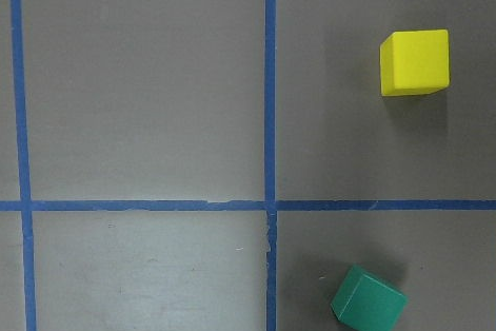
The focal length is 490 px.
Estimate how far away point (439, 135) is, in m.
0.487
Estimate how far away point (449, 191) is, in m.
0.493
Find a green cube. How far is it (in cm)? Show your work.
Pixel: (370, 303)
Opposite edges: (338, 288), (397, 320)
Span in the image = √((397 − 338)² + (320 − 288)²) = 67 px
Actual span ≈ 6.3 cm
Distance from the camera = focal length × actual span / span in the image = 490 × 6.3 / 67 = 46.1 cm
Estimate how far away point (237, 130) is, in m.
0.478
